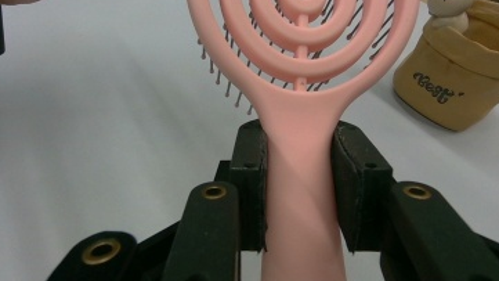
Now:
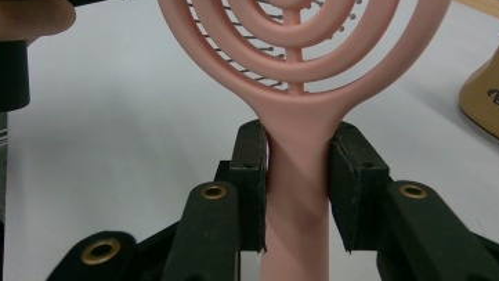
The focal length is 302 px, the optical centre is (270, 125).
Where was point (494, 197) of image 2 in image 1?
[416, 167]
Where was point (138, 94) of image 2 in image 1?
[90, 84]
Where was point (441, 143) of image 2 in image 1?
[375, 122]
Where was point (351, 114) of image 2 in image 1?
hidden
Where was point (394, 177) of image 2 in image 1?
hidden
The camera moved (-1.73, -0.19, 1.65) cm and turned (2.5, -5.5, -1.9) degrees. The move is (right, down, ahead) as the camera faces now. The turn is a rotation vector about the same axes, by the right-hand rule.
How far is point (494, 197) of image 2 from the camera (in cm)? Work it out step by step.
In image 1: (416, 167)
Lens distortion: small
Corrected for the turn = (416, 167) rotated by (-2.5, 5.5, 1.9) degrees = (453, 189)
Disparity in x = 453 − 494 = -41 px
Pixels from centre = 453 − 270 = 183 px
Depth = (focal length × move right − pixels from centre × move ahead) / disparity = (302 × (-1.73) − 183 × 1.65) / (-41) = (-522.46 − 301.95) / (-41) = -824.41 / (-41) = 20.1 cm
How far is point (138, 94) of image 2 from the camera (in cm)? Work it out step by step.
In image 1: (90, 84)
Lens distortion: small
Corrected for the turn = (90, 84) rotated by (-2.5, 5.5, 1.9) degrees = (129, 94)
Disparity in x = 129 − 138 = -9 px, too small to triangulate
Depth ≈ 27.2 cm
